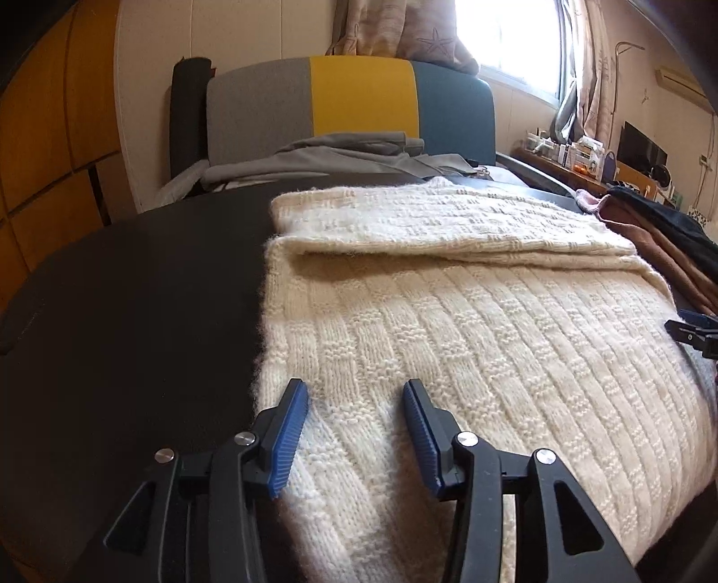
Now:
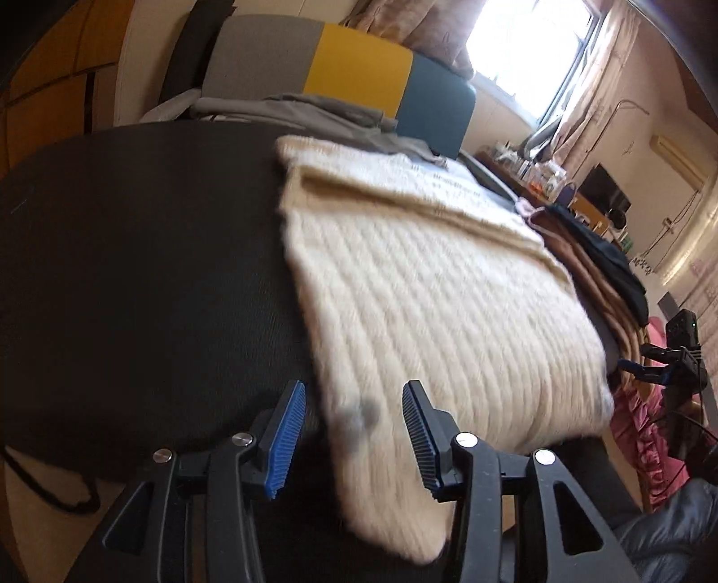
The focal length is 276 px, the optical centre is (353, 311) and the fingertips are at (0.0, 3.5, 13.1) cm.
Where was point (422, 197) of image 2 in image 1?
[485, 238]
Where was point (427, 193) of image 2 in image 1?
[491, 230]
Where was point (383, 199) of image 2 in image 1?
[427, 258]
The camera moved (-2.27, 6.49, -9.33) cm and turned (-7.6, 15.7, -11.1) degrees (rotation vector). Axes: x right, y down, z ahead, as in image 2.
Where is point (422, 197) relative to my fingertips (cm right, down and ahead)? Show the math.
Same point in image 1: (485, 238)
Lens distortion: too large to triangulate
Depth ≈ 27.9 cm
Right of the camera ≈ 7.5 cm
Down from the camera ≈ -12.6 cm
Offset = (right, down, depth) - fingertips = (7.5, -12.6, 27.9) - (0.0, 3.5, 13.1) = (7.5, -16.1, 14.8) cm
If I closed now, would that point be between the fingertips? no
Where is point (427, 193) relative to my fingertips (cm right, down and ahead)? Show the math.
Same point in image 1: (491, 230)
Lens distortion: too large to triangulate
Depth ≈ 29.3 cm
Right of the camera ≈ 8.6 cm
Down from the camera ≈ -13.7 cm
Offset = (right, down, depth) - fingertips = (8.6, -13.7, 29.3) - (0.0, 3.5, 13.1) = (8.6, -17.2, 16.2) cm
If I closed now, would that point be between the fingertips? no
